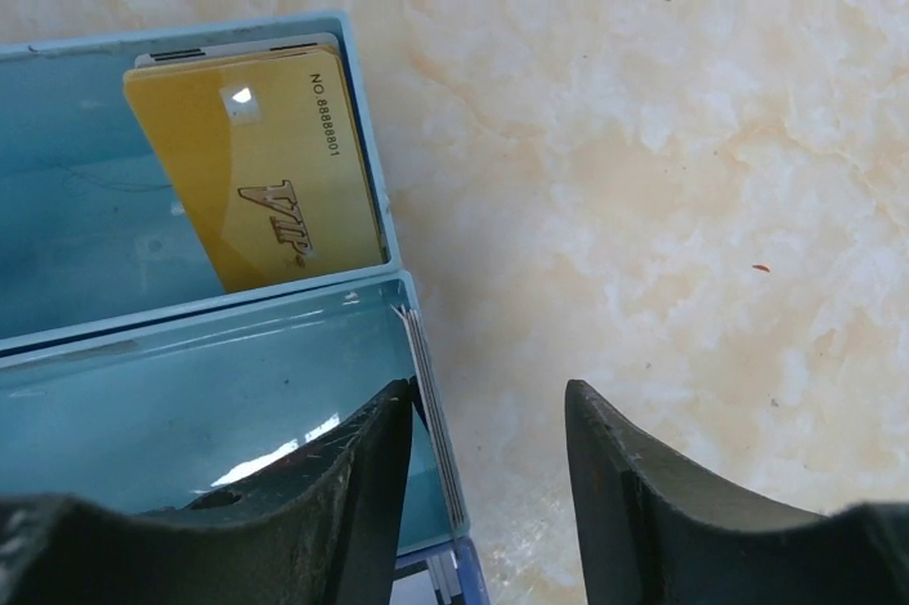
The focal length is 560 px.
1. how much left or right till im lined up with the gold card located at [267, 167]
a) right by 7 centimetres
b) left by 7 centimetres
b
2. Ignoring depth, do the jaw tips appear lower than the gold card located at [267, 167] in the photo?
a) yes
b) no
a
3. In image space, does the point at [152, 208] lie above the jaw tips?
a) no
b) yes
b
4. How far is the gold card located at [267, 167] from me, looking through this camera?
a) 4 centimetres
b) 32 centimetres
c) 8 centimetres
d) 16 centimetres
d
